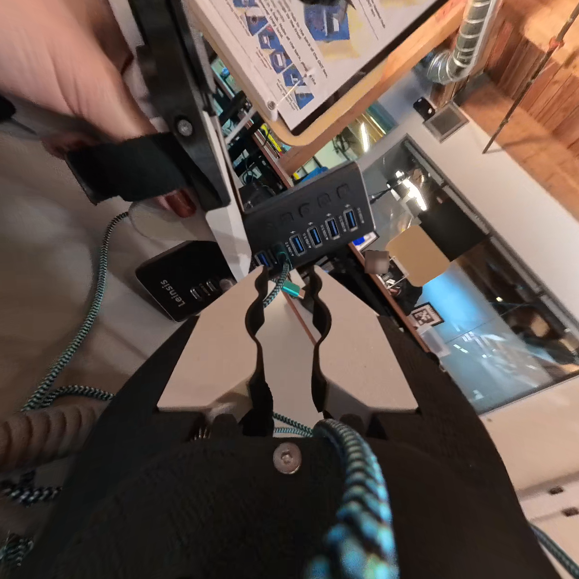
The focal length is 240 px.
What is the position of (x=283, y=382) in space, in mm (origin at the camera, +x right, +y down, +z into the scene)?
(-7, 103, 269)

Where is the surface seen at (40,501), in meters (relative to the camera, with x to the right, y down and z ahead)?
(-0.091, 0.078, 0.089)

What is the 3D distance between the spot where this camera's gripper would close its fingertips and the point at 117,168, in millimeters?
97

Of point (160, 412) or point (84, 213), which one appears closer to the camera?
point (160, 412)

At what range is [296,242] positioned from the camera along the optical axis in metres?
0.169

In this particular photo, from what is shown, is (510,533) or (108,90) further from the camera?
(108,90)

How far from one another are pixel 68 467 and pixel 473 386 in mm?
4221

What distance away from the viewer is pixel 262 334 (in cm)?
29.1

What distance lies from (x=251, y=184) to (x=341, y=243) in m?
0.357

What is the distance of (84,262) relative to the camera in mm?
158

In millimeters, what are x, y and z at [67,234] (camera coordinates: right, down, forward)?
(-146, -36, 160)

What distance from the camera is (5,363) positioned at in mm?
102

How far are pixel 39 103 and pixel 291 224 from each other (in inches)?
4.89

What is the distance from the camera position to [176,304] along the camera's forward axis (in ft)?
0.593

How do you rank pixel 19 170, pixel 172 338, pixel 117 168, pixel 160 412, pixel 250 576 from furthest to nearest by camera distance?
pixel 19 170, pixel 117 168, pixel 172 338, pixel 160 412, pixel 250 576

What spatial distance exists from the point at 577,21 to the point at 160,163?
3.573 metres

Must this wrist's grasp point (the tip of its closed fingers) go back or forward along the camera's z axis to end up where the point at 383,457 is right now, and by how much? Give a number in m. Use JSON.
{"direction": "back", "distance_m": 0.103}

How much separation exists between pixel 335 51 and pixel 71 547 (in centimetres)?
55.2

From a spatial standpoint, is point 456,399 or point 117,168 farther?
point 117,168

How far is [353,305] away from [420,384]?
0.039m

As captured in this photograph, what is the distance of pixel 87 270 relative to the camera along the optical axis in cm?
15.6

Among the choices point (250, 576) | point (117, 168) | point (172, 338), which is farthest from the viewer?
point (117, 168)

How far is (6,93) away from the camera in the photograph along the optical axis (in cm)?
10.1

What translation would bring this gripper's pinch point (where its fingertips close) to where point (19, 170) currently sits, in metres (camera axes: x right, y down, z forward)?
(-0.176, -0.065, 0.006)

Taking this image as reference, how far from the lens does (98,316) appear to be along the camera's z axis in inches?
5.71

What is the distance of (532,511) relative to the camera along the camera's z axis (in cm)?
291.7

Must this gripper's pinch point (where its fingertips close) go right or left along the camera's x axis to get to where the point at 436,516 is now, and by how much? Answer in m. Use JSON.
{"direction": "right", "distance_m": 0.026}
